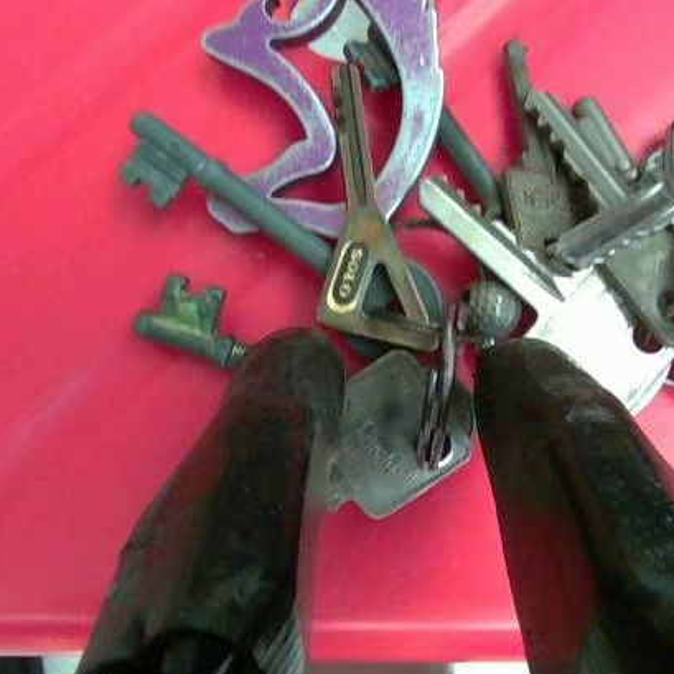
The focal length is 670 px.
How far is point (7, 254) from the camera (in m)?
0.119
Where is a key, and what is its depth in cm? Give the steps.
Position in the image: (376, 473)
Endpoints: (392, 511), (419, 365)
Apparent size = sqrt((419 - 392)**2 + (511 - 365)**2) = 148 px
Real size ~ 2.4 cm
Distance from the camera = focal length * real size / apparent size = 670 * 2.4 / 148 = 10.9 cm
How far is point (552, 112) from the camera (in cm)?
11.7
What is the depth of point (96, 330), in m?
0.117
